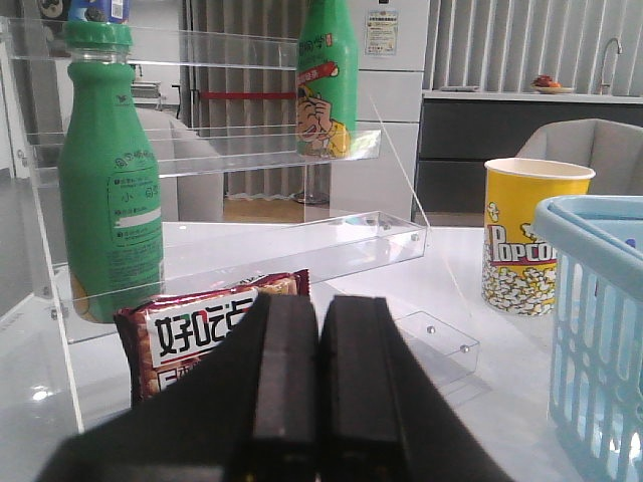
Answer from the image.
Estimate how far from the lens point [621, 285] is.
26.7 cm.
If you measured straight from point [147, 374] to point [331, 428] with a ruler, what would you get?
28.0 cm.
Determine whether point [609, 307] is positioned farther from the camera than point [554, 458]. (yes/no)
No.
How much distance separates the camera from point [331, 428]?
7.1 cm.
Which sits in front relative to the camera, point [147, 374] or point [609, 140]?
Point [147, 374].
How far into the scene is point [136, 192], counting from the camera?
33.8 cm.
